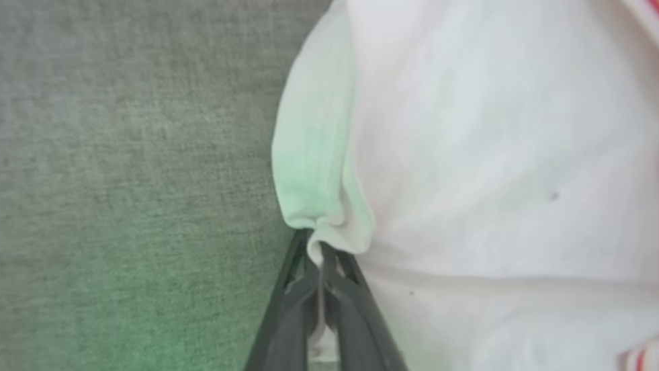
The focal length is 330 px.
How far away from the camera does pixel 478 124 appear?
103 millimetres

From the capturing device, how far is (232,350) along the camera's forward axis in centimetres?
9.8

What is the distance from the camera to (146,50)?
8.7 cm

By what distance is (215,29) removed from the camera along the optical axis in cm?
8.8

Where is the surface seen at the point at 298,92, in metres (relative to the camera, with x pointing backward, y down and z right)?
(-0.090, -0.025, -0.009)

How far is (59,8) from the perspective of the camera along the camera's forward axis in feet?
0.28

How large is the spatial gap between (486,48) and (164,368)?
0.448 feet

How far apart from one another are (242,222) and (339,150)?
34 mm

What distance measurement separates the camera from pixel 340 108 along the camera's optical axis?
88 millimetres

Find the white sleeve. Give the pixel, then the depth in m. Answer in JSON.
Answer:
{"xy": [497, 208], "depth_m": 0.104}

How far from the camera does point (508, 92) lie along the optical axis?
10.4 centimetres

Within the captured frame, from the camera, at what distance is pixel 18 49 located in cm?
8.4

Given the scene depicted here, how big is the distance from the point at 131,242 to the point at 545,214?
0.408ft

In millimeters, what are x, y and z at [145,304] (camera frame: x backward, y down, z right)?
(-93, 34, -53)
